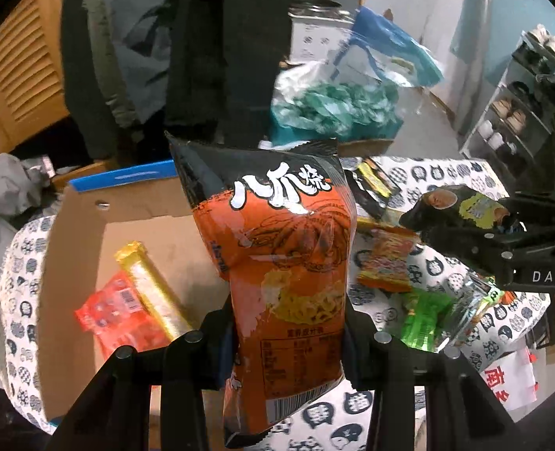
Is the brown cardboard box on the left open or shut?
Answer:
Open
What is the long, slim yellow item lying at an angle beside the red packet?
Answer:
A yellow package
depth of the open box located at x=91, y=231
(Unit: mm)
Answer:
283 millimeters
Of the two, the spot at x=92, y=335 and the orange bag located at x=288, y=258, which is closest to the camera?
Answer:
the orange bag located at x=288, y=258
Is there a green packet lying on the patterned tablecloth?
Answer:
Yes, a green packet is lying on the patterned tablecloth.
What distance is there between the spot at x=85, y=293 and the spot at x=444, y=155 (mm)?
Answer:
1484 millimeters
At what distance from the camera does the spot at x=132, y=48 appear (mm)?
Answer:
325 millimeters
